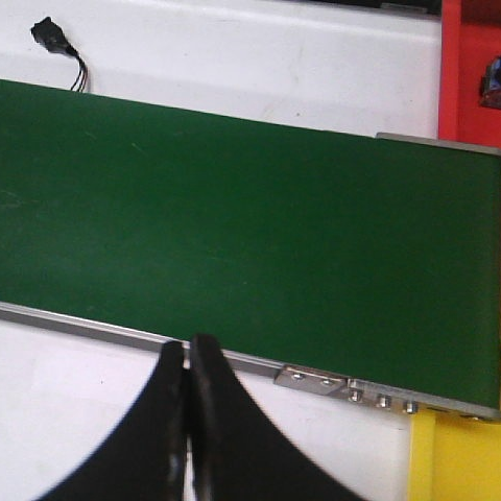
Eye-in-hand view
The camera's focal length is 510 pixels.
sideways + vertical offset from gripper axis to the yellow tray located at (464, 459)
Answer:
You'd move 166 millimetres to the right and 166 millimetres down.
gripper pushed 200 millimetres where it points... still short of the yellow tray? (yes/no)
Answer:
No
